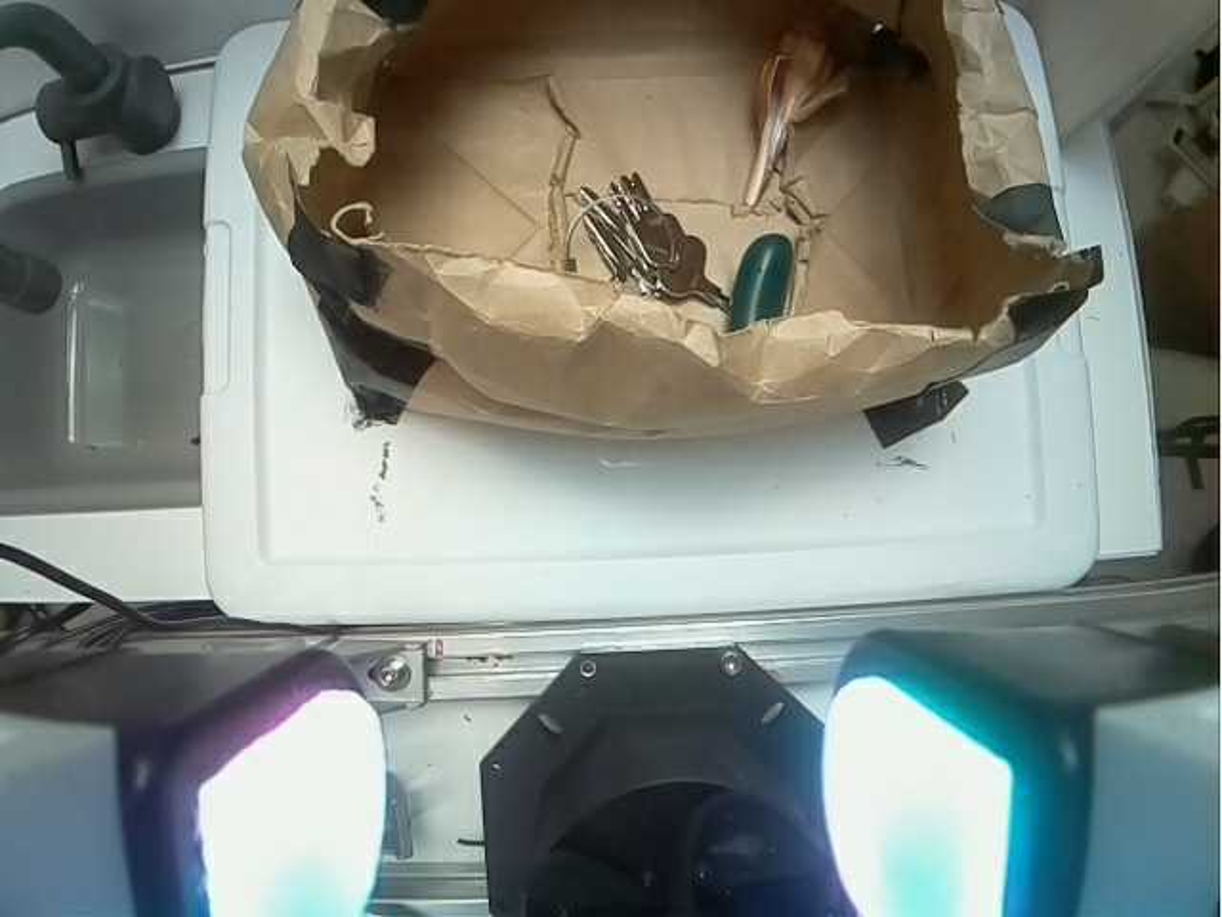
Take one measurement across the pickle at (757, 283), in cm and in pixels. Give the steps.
Actual size ≈ 2.5 cm
Endpoints: (735, 280), (792, 288)
Size in pixels = sqrt((792 - 735)^2 + (288 - 280)^2) = 58 px
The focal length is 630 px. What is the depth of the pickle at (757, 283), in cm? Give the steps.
Depth = focal length * actual size / size in pixels = 630 * 2.5 / 58 = 27.2 cm
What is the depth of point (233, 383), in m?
0.287
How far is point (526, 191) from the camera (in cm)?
28.8
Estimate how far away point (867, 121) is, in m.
0.279
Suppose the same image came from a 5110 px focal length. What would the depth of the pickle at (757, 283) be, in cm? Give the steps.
Depth = focal length * actual size / size in pixels = 5110 * 2.5 / 58 = 220.3 cm
